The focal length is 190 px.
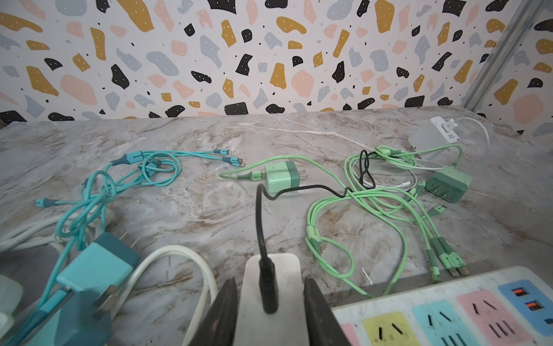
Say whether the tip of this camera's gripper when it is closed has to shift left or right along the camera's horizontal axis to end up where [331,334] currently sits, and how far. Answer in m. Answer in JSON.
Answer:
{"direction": "right", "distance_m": 0.018}

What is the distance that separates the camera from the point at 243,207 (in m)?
0.26

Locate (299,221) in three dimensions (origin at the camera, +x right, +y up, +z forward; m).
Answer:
(0.034, -0.050, 0.250)

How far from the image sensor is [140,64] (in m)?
0.41

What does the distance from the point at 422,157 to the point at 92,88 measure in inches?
27.33

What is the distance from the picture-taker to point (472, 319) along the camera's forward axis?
15.0 centimetres

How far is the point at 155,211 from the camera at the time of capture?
0.835 feet

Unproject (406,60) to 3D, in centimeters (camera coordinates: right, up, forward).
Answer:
(33.3, 27.8, 48.1)

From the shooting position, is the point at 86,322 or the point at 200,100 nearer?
the point at 86,322

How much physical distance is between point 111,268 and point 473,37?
0.80 metres

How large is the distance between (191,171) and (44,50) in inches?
15.30

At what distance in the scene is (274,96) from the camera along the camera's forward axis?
0.49 meters

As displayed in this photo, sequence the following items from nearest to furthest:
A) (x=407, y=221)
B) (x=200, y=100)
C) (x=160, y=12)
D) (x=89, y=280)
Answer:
1. (x=89, y=280)
2. (x=407, y=221)
3. (x=160, y=12)
4. (x=200, y=100)

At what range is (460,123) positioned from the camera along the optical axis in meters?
0.46

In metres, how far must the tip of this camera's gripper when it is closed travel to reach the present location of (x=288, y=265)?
0.02

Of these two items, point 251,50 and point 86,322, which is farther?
point 251,50

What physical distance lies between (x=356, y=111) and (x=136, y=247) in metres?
0.53

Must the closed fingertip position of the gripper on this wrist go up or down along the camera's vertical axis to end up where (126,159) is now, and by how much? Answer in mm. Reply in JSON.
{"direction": "up", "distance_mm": 77}

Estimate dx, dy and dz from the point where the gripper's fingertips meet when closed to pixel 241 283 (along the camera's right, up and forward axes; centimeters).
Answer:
(-3.2, -4.6, 9.8)

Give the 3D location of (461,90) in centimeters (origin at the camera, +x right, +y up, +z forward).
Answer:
(53.6, 23.7, 54.9)

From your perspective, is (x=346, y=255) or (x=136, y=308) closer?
(x=136, y=308)

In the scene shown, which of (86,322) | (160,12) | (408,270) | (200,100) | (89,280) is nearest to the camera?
(86,322)

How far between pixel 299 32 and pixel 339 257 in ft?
1.41

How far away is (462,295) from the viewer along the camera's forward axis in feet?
0.53

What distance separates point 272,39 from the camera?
420mm

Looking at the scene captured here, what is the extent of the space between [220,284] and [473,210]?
1.148ft

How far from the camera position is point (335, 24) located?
41.8 centimetres
